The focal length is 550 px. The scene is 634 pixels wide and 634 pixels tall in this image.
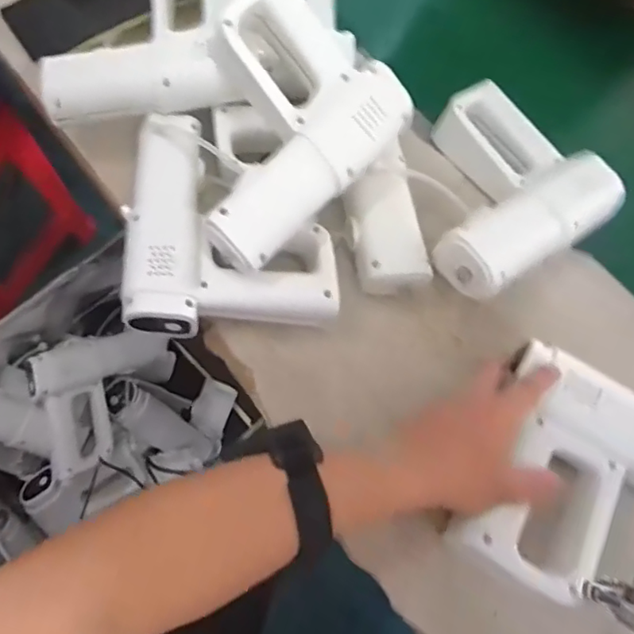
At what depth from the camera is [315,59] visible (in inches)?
18.00

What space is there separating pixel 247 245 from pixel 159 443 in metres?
0.589

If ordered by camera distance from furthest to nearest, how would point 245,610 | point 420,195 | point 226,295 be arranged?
point 245,610, point 420,195, point 226,295

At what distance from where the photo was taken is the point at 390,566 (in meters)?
0.479

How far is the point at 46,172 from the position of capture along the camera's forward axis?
0.915 m

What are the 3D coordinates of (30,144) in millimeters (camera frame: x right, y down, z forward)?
(-500, -299, 862)

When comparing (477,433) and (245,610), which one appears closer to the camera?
(477,433)

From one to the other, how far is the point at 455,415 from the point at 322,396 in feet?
0.353

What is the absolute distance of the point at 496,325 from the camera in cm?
58.9

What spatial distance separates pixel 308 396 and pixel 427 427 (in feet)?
0.327

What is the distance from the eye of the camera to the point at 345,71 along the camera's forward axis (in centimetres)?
46.4

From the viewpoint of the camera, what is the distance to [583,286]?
573 mm

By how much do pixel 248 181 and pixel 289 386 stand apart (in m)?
0.183

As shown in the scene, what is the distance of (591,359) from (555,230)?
0.438 feet

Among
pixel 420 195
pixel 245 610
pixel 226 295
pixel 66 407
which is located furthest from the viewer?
pixel 66 407

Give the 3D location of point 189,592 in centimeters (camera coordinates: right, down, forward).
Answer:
(-7.9, 15.9, 35.3)

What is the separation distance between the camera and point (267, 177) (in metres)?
0.440

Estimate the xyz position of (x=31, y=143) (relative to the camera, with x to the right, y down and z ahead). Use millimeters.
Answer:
(-498, -301, 861)

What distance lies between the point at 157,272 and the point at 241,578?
0.734ft

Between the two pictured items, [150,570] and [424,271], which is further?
[424,271]

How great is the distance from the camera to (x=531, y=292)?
0.587m

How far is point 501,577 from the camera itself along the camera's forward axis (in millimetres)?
466
